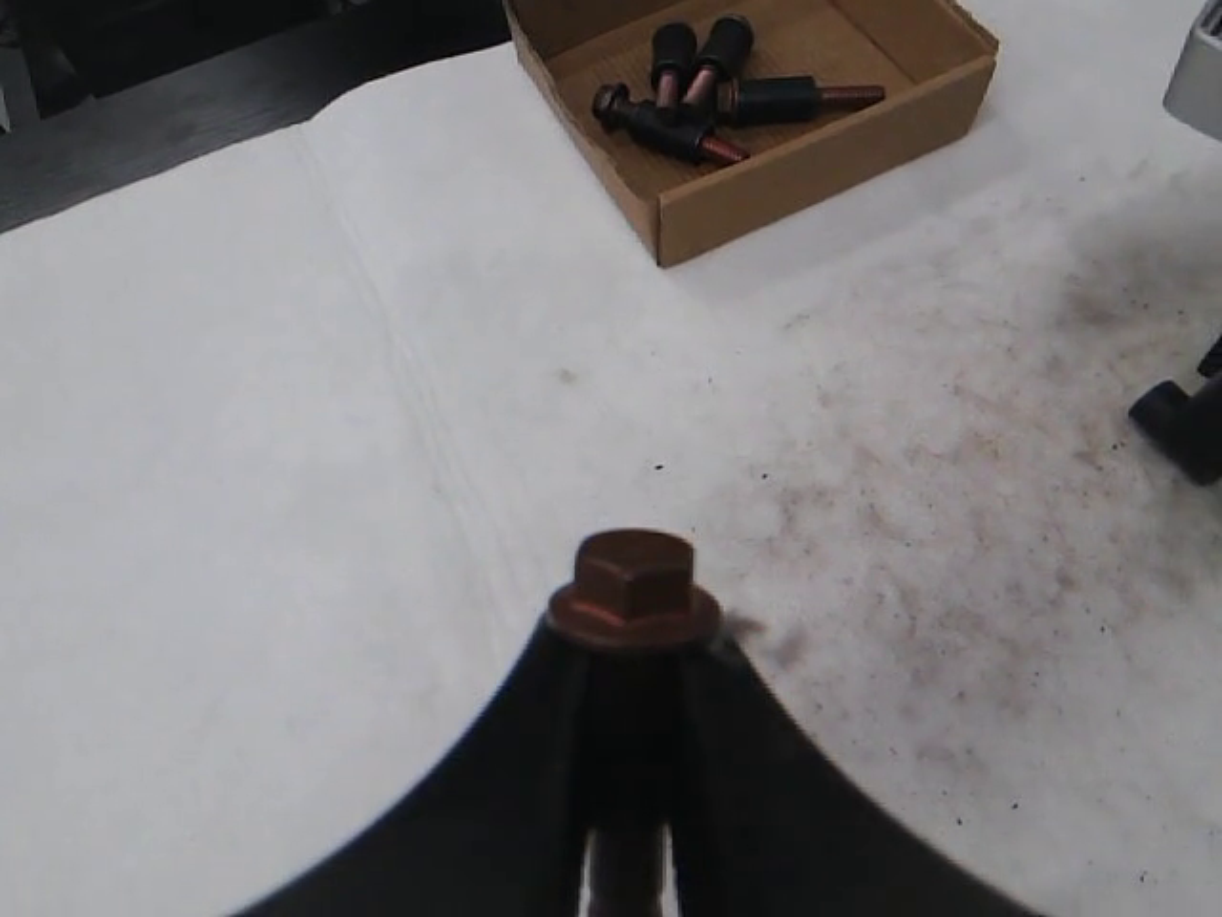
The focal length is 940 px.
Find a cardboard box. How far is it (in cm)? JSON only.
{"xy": [821, 161], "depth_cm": 37.6}
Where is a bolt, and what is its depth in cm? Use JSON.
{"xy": [631, 579], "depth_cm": 10.4}
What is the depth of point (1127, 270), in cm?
36.8
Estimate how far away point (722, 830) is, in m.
0.07
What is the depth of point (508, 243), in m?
0.40
